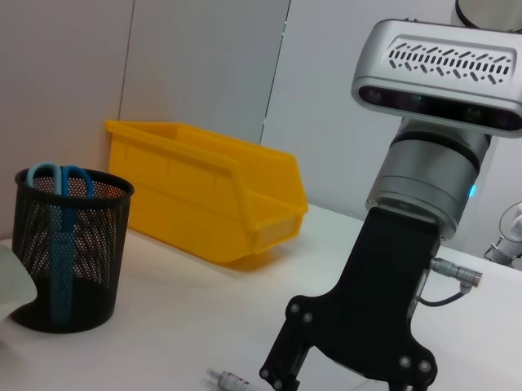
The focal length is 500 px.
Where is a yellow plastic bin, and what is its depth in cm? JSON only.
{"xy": [213, 191], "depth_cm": 51.7}
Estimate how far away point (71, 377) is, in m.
0.317
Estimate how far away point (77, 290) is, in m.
0.358
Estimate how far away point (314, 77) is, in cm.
90.6
